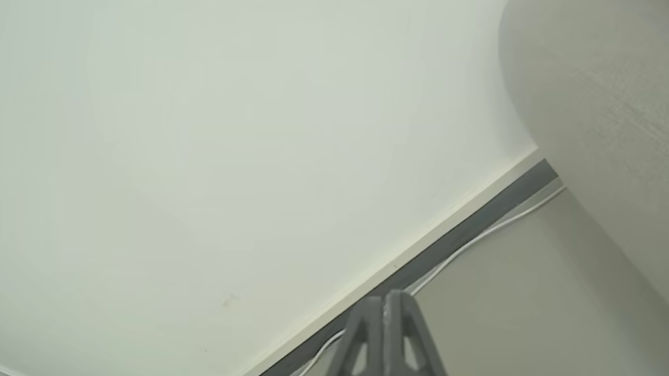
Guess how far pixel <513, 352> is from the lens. 621 millimetres.
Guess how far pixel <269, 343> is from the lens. 941 millimetres.
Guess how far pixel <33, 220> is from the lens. 771 millimetres.
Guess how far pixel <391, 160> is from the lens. 766 millimetres.
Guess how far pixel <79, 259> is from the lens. 811 millimetres.
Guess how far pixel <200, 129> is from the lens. 721 millimetres.
